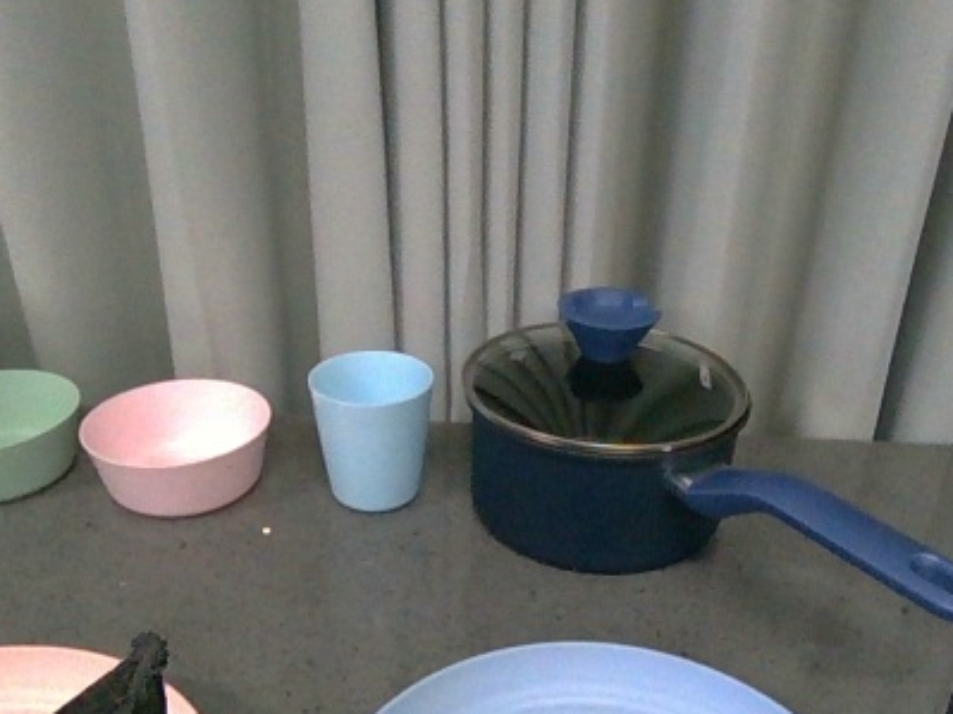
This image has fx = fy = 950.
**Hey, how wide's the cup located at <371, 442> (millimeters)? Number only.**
66

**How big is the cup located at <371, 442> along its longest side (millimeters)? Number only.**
108

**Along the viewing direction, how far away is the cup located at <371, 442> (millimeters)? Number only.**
578

